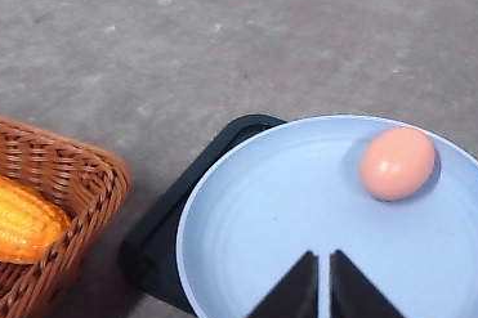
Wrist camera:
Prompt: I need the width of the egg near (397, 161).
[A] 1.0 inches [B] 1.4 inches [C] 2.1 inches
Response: C

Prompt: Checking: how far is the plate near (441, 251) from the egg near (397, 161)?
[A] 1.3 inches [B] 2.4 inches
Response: B

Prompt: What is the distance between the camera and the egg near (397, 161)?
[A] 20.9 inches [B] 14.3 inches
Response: B

